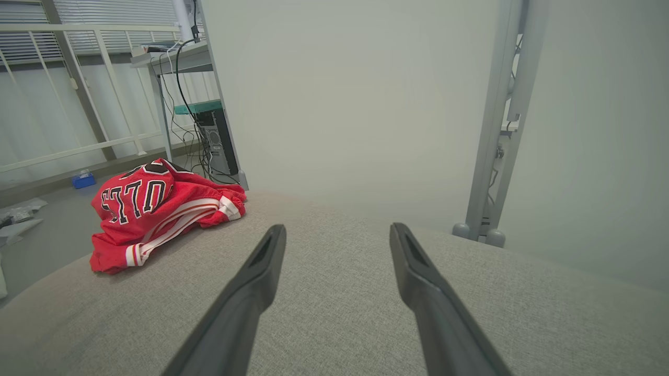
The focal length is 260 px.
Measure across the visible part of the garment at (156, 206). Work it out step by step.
Real size: about 12.4 cm
Endpoints: (137, 167), (172, 239)
Apparent size = sqrt((172 - 137)^2 + (239 - 167)^2) = 80 px
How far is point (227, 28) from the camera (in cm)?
85.8
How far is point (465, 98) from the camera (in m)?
0.521
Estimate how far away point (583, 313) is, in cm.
23.5
